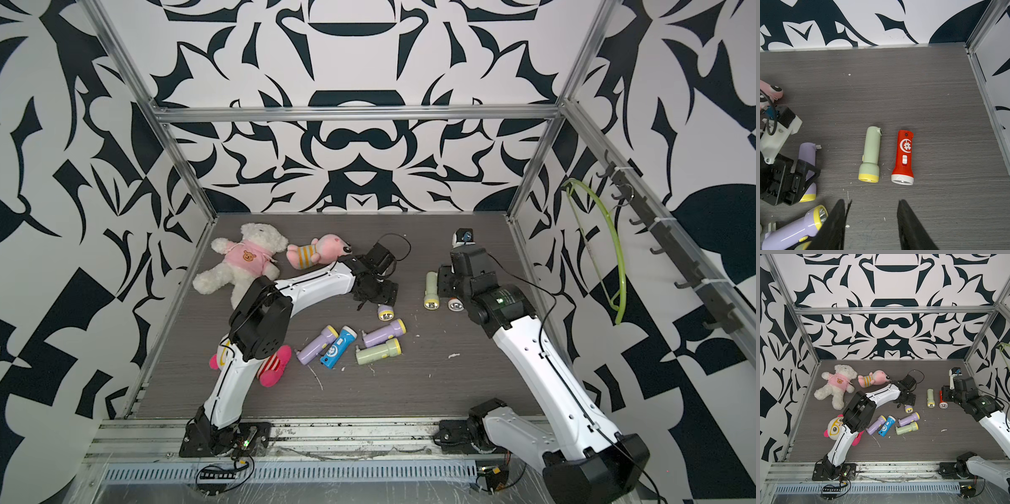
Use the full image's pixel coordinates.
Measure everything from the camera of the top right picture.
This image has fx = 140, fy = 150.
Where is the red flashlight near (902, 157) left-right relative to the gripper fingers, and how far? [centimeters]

Right 6.0 cm.

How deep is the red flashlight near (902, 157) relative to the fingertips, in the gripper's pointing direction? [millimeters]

185 mm.

